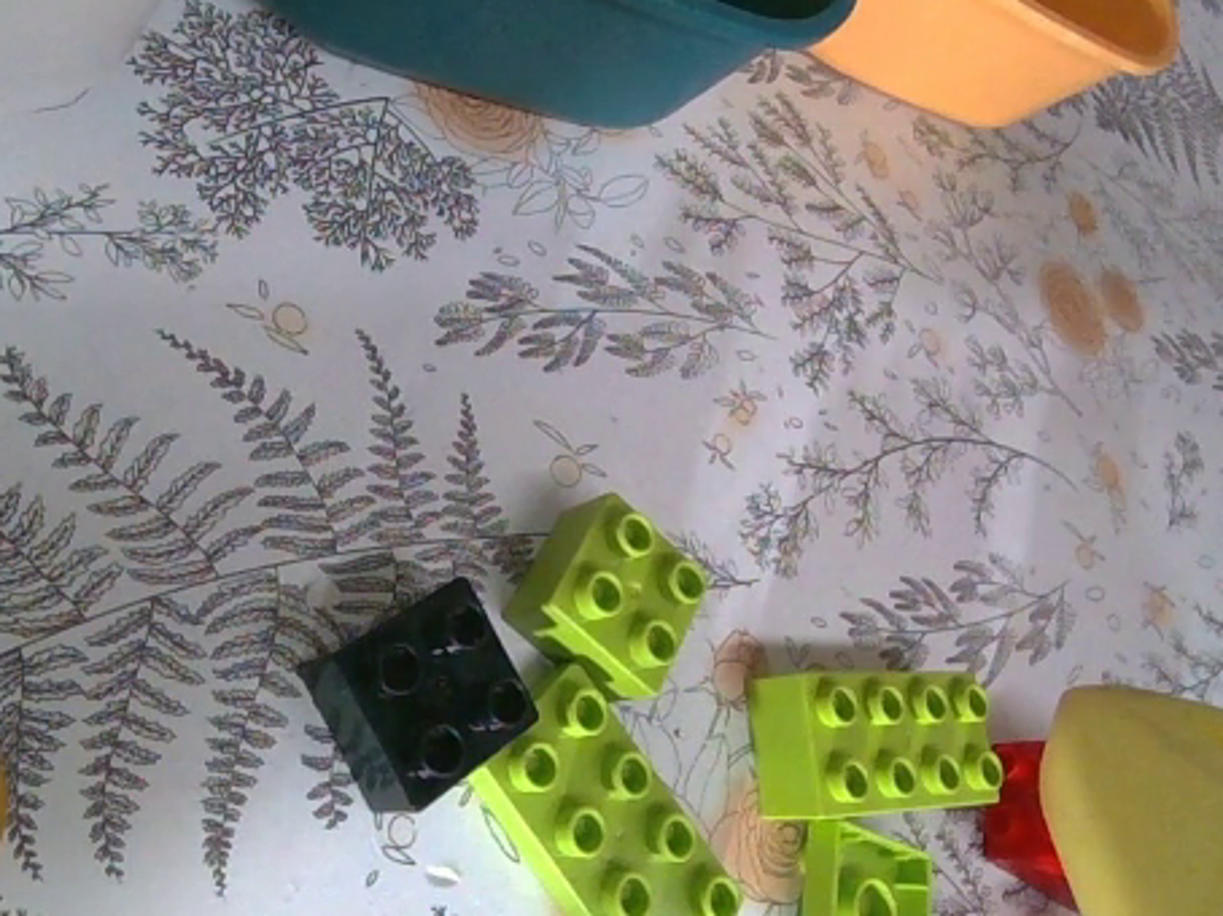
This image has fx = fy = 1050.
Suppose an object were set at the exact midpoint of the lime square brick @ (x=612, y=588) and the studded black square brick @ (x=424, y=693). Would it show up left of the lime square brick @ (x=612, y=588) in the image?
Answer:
Yes
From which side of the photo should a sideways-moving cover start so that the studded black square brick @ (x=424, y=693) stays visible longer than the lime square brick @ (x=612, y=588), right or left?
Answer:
Right
